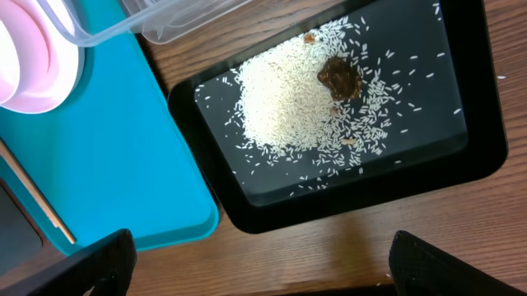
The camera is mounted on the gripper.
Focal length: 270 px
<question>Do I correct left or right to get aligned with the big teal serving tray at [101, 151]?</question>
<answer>Left</answer>
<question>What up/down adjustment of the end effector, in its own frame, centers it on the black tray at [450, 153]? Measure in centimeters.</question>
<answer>4.7 centimeters down</answer>
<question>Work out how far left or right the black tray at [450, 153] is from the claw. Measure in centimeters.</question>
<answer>19.2 centimeters to the right</answer>
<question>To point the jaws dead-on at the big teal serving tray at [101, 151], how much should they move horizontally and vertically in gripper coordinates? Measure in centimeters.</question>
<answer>21.3 centimeters to the left and 8.0 centimeters down</answer>
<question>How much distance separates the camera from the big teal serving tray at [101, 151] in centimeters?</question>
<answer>About 35.1 centimeters</answer>
